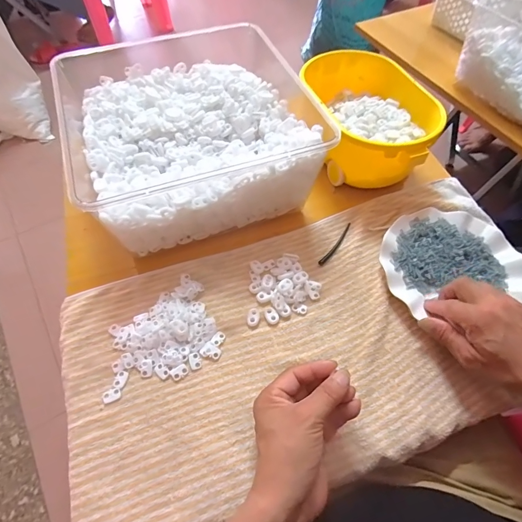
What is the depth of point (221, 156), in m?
0.43
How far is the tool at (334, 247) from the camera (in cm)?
49.2
